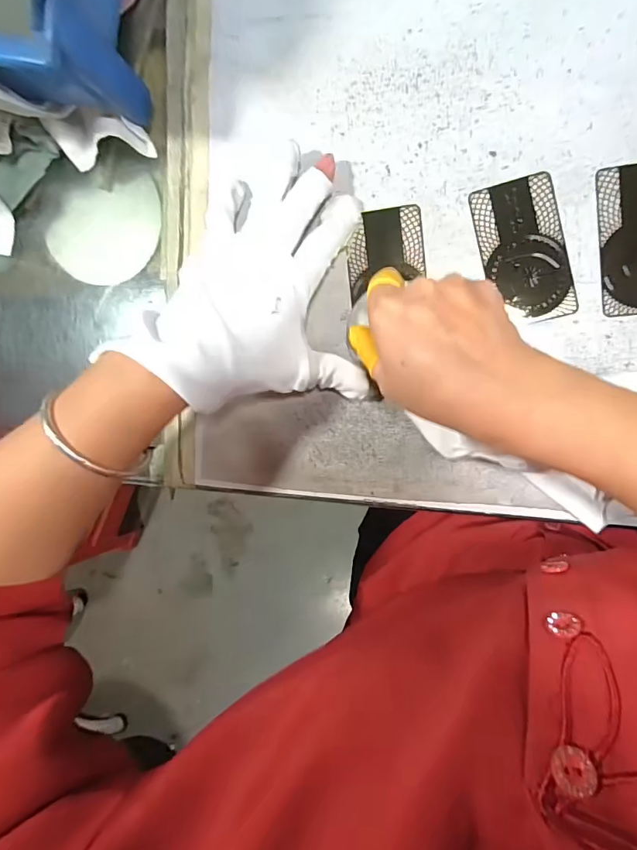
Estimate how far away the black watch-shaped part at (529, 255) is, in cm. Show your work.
Edge pixels: (508, 181), (539, 320)
Physical size ~ 8.6 cm
Apparent size = sqrt((539 - 508)**2 + (320 - 181)**2) = 142 px
Focal length ~ 440 px
Distance from the camera = focal length * physical size / apparent size = 440 * 8.6 / 142 = 26.6 cm
